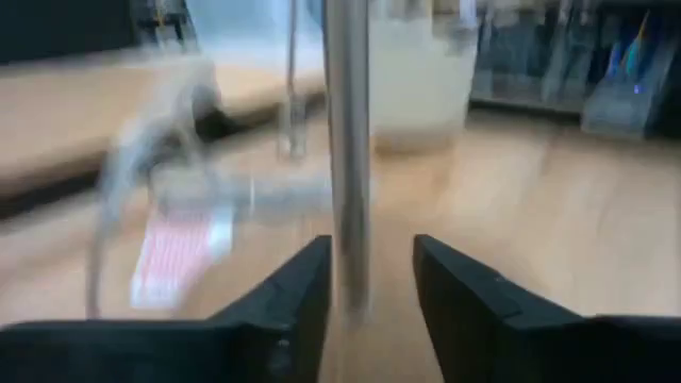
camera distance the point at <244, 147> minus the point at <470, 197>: 5.0 inches.
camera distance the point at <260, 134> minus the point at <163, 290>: 7.7 inches.
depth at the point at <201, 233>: 9.5 inches.
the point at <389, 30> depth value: 10.5 inches.
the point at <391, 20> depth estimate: 10.5 inches.
